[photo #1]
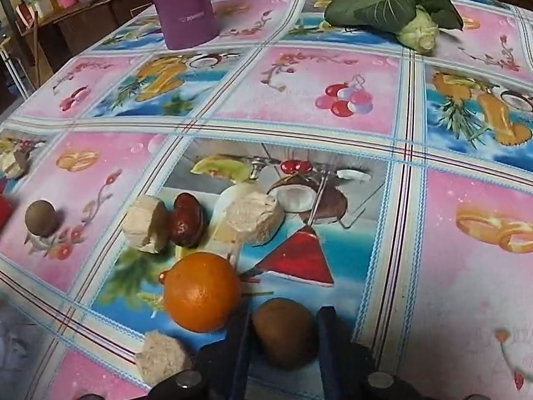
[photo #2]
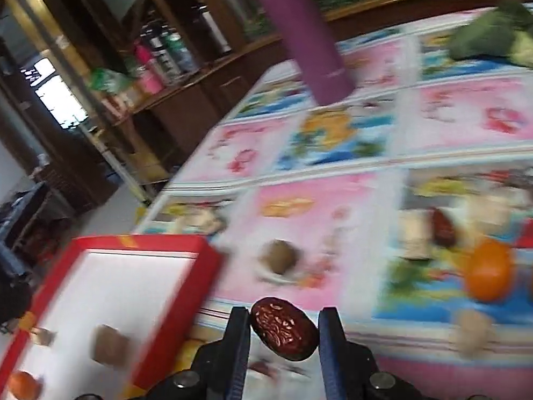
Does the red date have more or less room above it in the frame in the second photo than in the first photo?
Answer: more
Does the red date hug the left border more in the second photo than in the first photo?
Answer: no
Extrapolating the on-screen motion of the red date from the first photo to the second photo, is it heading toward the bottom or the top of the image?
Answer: the bottom
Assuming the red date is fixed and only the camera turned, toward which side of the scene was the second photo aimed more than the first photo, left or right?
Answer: left
